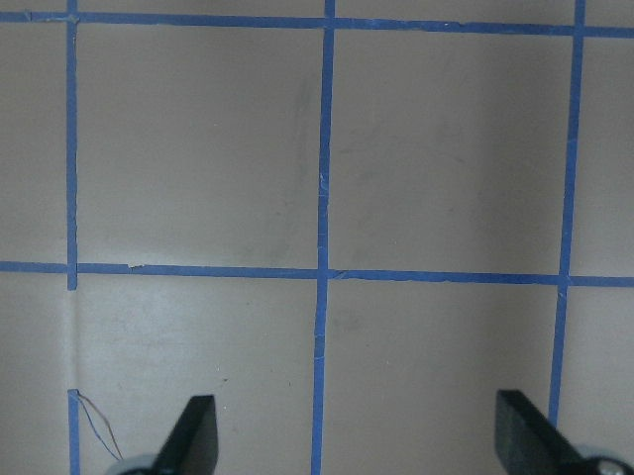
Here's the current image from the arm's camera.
Question: I'd like the distance from the camera to point (528, 442).
Answer: approx. 12.2 cm

Question: How far from the camera would you say point (544, 24) is?
Answer: approx. 43.4 cm

Question: Camera-to-point (20, 35) range?
Answer: approx. 43.4 cm

Question: i need the depth for point (262, 220)
Answer: approx. 44.9 cm

Question: How much distance separates the camera from point (135, 28)?
Answer: approx. 43.4 cm

Question: What's the depth to point (483, 79)?
Answer: approx. 43.8 cm

